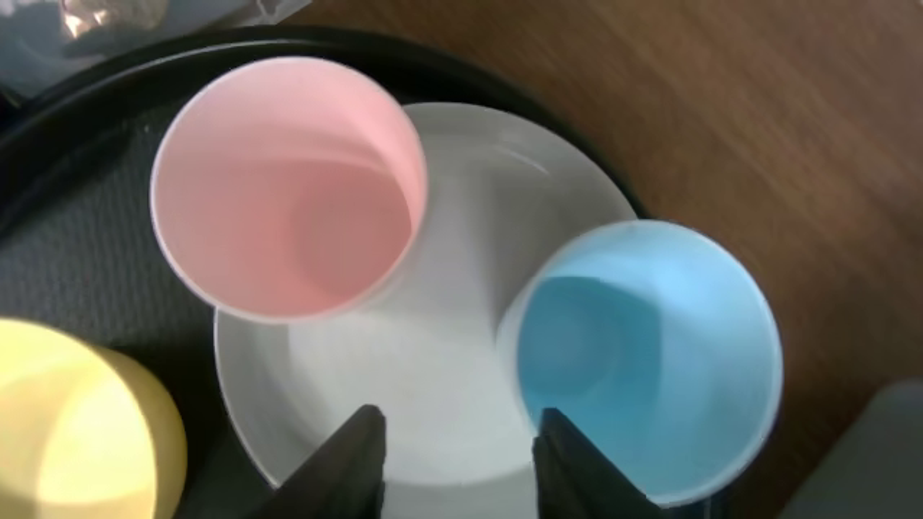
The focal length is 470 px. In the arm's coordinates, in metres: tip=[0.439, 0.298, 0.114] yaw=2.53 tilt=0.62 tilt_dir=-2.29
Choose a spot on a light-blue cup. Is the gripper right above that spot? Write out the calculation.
Light-blue cup: at (603, 351)
Where the gripper would land: (438, 385)
Offset right in the image ~ 0.072 m
Offset up in the image ~ 0.015 m
Image right, in the arm's axes = (cos(yaw), sin(yaw)) = (cos(2.53), sin(2.53)) = (-0.819, 0.574)
Image up, in the arm's axes = (-sin(yaw), cos(yaw)) = (-0.574, -0.819)
Move = offset right * image right + offset up * image up = 0.072 * (-0.819, 0.574) + 0.015 * (-0.574, -0.819) = (-0.068, 0.029) m
Target = tip + move = (0.439, 0.298) + (-0.068, 0.029) = (0.371, 0.327) m
Distance to move = sqrt((-0.068)**2 + 0.029**2) = 0.074 m
Lined up (within 0.02 m)? 0.074 >= 0.02, so no
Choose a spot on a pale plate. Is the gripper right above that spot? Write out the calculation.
Pale plate: at (398, 355)
Where the gripper would land: (438, 385)
Offset right in the image ~ -0.017 m
Offset up in the image ~ 0.012 m
Image right, in the arm's axes = (cos(yaw), sin(yaw)) = (cos(2.53), sin(2.53)) = (-0.819, 0.574)
Image up, in the arm's axes = (-sin(yaw), cos(yaw)) = (-0.574, -0.819)
Move = offset right * image right + offset up * image up = -0.017 * (-0.819, 0.574) + 0.012 * (-0.574, -0.819) = (0.007, -0.020) m
Target = tip + move = (0.439, 0.298) + (0.007, -0.020) = (0.446, 0.278) m
Distance to move = sqrt(0.007**2 + (-0.020)**2) = 0.021 m
Lined up (within 0.02 m)? 0.021 >= 0.02, so no
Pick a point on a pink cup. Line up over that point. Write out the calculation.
Pink cup: at (315, 117)
Where the gripper would land: (438, 385)
Offset right in the image ~ -0.043 m
Offset up in the image ~ 0.092 m
Image right, in the arm's axes = (cos(yaw), sin(yaw)) = (cos(2.53), sin(2.53)) = (-0.819, 0.574)
Image up, in the arm's axes = (-sin(yaw), cos(yaw)) = (-0.574, -0.819)
Move = offset right * image right + offset up * image up = -0.043 * (-0.819, 0.574) + 0.092 * (-0.574, -0.819) = (-0.018, -0.100) m
Target = tip + move = (0.439, 0.298) + (-0.018, -0.100) = (0.421, 0.198) m
Distance to move = sqrt((-0.018)**2 + (-0.100)**2) = 0.102 m
Lined up before the move (within 0.02 m)? 0.102 >= 0.02, so no
